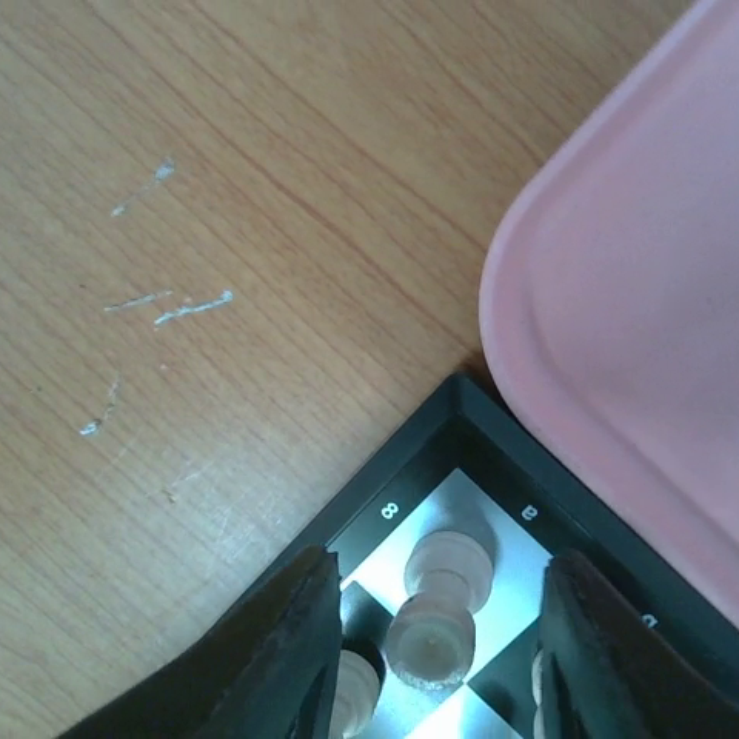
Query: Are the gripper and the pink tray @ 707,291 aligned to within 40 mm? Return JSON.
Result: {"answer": false}
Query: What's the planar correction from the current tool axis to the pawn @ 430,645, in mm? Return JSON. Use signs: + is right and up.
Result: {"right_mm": -2, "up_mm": -6}
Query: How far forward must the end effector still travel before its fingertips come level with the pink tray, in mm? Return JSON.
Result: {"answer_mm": 47}
